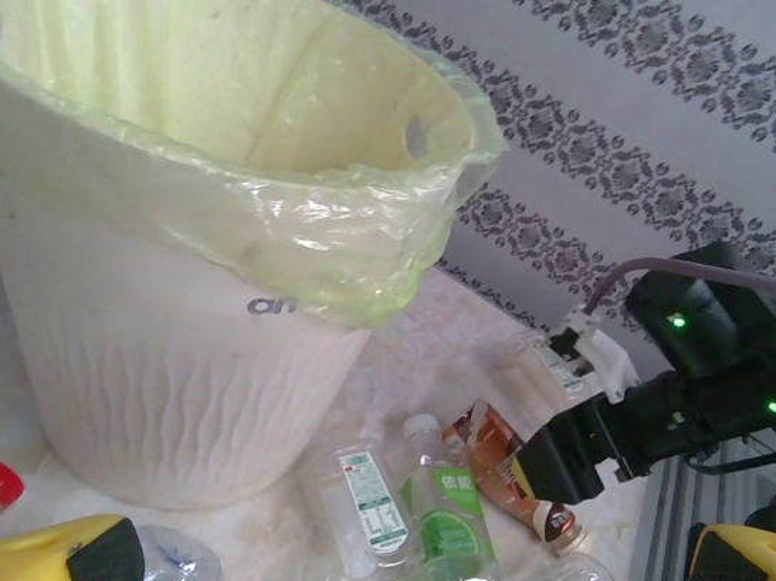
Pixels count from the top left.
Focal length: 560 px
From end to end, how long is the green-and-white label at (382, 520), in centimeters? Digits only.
7.7
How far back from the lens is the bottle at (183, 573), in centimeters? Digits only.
32.6
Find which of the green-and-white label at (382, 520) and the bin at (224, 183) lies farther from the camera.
green-and-white label
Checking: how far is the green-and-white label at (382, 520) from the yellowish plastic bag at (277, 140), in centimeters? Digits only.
30.8
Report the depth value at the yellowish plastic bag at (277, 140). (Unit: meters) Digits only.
0.450
